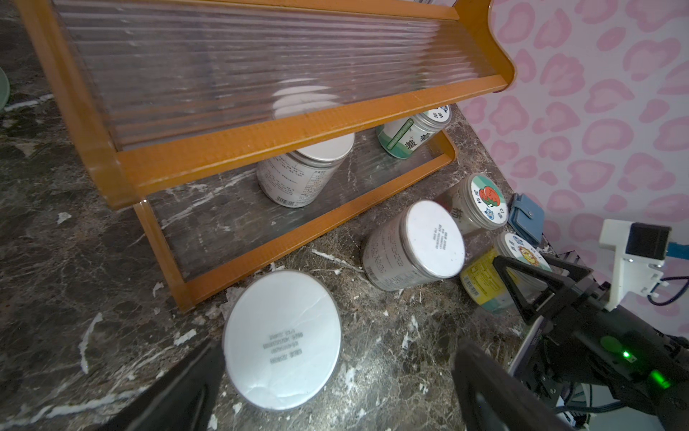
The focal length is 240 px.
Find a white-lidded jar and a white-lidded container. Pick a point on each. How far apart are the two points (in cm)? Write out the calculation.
White-lidded jar: pixel (412, 253), depth ≈ 25.0 cm
White-lidded container: pixel (283, 328), depth ≈ 17.0 cm
Difference across the image ≈ 12.2 cm
Depth difference = 25.0 - 17.0 = 8.0 cm
Total distance = √(difference across the image² + depth difference²) = √(12.2² + 8.0²) = 14.6 cm
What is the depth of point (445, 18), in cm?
35.4
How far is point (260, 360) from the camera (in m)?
0.157
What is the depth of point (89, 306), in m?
0.206
